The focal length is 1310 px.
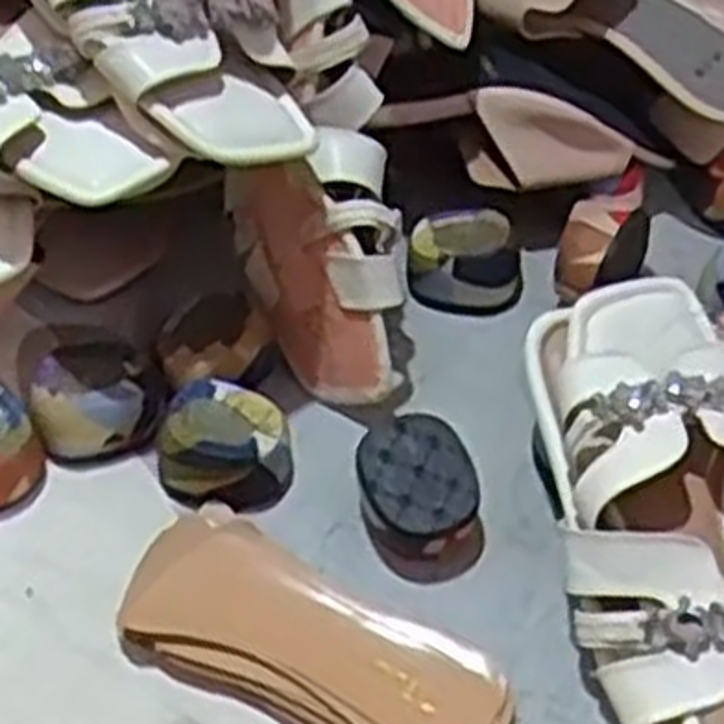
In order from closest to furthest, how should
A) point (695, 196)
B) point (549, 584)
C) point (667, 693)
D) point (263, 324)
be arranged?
point (667, 693) → point (549, 584) → point (263, 324) → point (695, 196)

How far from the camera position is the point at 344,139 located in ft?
2.046

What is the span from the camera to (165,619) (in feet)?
1.849

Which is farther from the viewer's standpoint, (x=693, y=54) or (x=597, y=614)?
(x=693, y=54)

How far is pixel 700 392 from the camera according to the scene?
22.55 inches

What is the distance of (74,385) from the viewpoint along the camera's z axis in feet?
2.047

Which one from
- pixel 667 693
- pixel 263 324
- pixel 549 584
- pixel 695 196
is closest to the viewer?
pixel 667 693

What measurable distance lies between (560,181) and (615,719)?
0.298m

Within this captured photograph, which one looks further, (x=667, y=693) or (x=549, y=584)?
(x=549, y=584)

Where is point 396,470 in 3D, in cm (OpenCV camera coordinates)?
(1.6, 4.9, 60.0)

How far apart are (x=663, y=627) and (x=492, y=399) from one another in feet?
0.582

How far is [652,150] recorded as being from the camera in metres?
0.744

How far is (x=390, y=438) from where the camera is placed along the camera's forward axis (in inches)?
24.10

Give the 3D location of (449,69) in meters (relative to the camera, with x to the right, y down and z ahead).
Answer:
(0.049, -0.163, 0.717)

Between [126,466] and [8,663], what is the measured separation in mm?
110

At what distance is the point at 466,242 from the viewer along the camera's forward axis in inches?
27.65

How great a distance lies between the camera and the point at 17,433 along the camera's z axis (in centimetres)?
61.1

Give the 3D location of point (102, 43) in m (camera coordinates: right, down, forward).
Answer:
(-0.114, -0.140, 0.572)

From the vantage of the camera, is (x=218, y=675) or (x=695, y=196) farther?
(x=695, y=196)

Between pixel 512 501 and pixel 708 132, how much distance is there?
246mm

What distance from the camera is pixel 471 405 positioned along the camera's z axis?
672 millimetres

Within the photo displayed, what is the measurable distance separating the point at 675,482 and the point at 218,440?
0.207m

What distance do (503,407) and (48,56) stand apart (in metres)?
0.284
